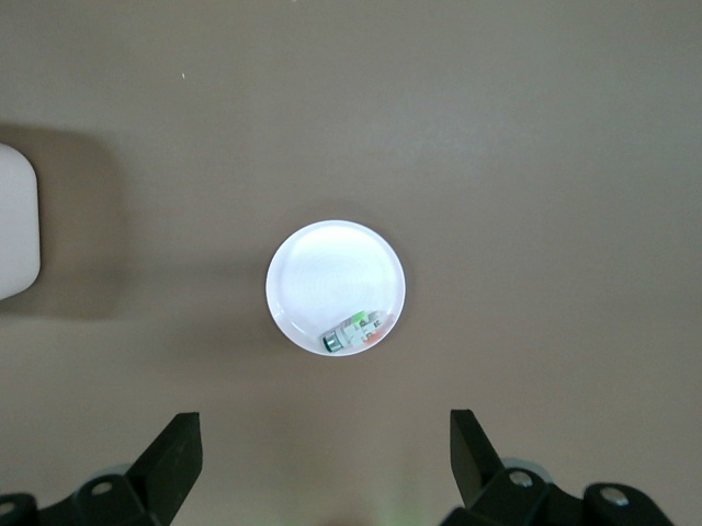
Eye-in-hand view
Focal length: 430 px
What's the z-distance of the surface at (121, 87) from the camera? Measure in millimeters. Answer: Approximately 538 millimeters.
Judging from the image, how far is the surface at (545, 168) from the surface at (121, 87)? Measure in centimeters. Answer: About 55.7 centimeters.
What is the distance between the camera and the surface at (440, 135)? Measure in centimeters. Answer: It's roughly 54.5 centimeters from the lens.
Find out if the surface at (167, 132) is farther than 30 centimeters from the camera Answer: Yes
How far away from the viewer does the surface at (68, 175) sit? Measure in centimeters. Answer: I'd say 55.7 centimeters.
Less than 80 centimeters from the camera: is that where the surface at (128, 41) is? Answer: Yes
